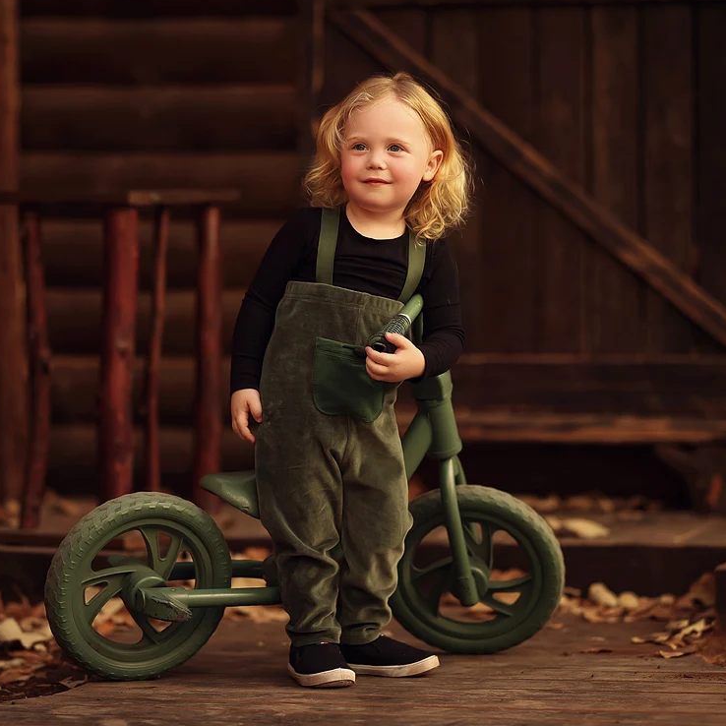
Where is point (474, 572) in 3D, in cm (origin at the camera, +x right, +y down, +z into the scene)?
(30, 56, 721)

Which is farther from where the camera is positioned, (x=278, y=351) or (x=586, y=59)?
(x=586, y=59)

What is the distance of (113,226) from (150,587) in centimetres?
243

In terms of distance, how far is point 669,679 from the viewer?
6695 mm

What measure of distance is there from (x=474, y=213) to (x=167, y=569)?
13.8 feet

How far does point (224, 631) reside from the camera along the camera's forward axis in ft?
27.7

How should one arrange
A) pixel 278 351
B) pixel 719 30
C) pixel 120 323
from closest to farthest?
pixel 278 351 → pixel 120 323 → pixel 719 30

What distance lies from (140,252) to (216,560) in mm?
4486

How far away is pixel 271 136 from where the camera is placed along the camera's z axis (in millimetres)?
11001

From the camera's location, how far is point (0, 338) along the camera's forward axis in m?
11.0

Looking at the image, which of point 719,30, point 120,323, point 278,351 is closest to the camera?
point 278,351

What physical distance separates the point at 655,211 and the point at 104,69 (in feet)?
7.78

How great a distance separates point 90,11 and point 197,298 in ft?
6.62

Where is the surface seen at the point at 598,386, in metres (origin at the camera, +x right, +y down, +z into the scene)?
(0.94, 0.09, 10.72)

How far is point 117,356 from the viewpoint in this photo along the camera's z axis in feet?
29.4

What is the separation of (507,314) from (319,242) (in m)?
4.27

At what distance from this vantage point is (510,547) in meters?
8.97

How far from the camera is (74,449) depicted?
36.9 ft

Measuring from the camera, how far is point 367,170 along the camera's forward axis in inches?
260

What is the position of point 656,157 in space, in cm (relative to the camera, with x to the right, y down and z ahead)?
(117, -81, 1066)

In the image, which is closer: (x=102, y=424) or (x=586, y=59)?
(x=102, y=424)

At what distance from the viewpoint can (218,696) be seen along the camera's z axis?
253 inches
